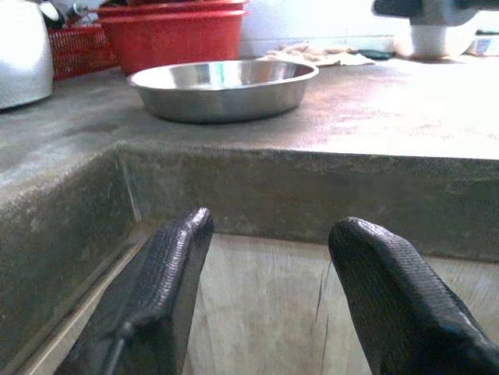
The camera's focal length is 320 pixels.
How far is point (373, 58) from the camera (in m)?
0.587
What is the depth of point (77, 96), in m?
0.417
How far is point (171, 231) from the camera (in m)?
0.079
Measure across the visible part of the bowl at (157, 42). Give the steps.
True size: about 21.1 cm
Opposite edges: (111, 46), (239, 35)
Size in pixels = sqrt((239 - 111)^2 + (46 - 35)^2) = 128 px
